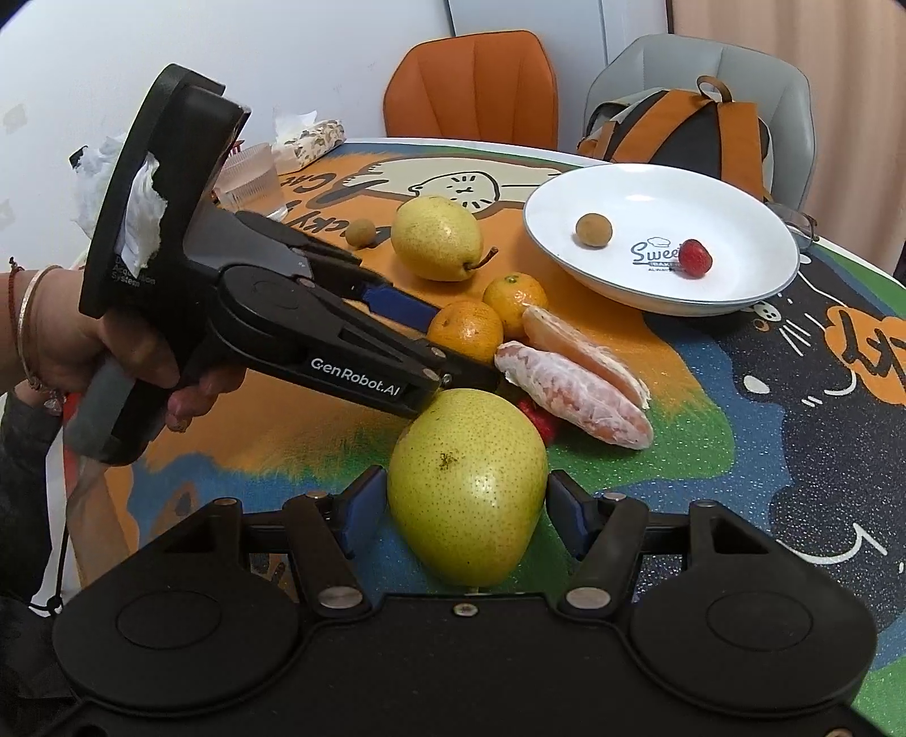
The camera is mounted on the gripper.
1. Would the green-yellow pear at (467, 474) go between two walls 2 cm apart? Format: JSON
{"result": false}
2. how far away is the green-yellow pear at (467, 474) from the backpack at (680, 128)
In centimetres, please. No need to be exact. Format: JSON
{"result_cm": 70}
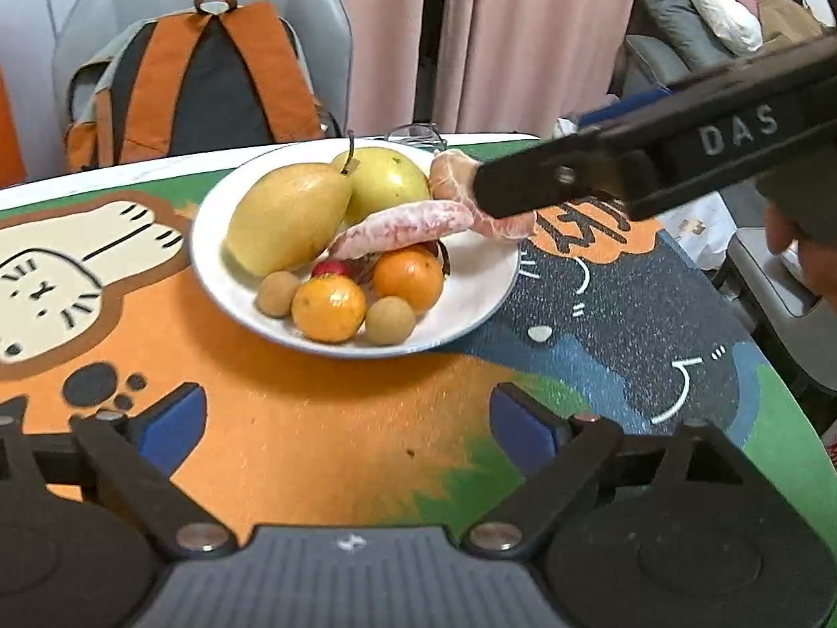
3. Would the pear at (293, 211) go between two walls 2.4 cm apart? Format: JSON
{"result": false}
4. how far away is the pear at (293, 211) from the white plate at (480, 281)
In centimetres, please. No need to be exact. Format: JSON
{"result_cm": 12}
